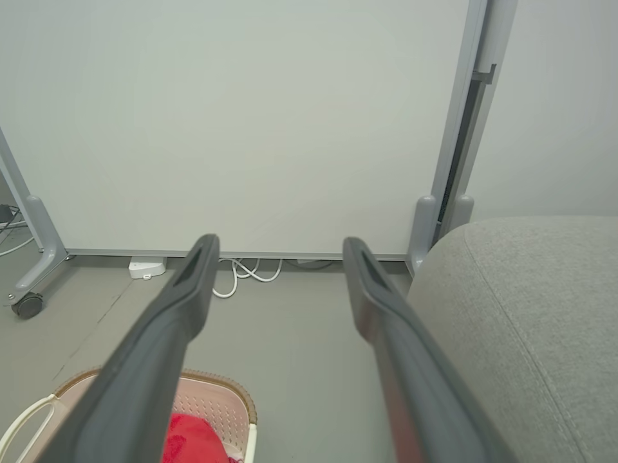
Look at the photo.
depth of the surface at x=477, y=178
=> 68.3 cm
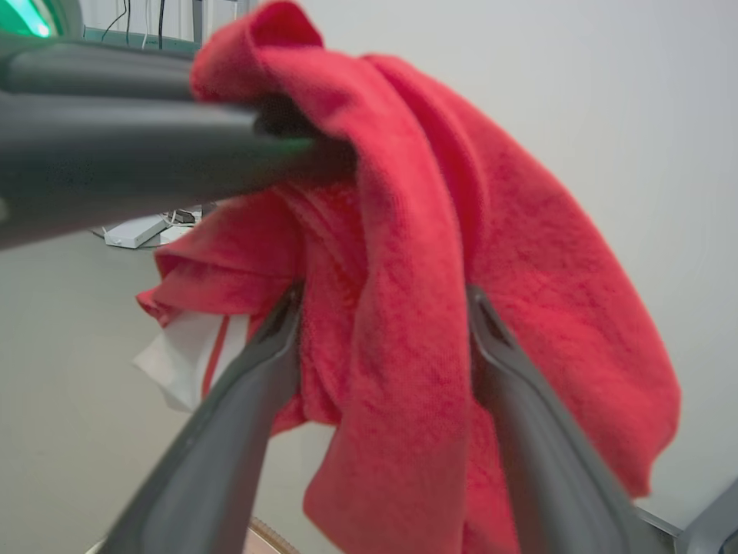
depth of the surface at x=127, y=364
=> 75.6 cm
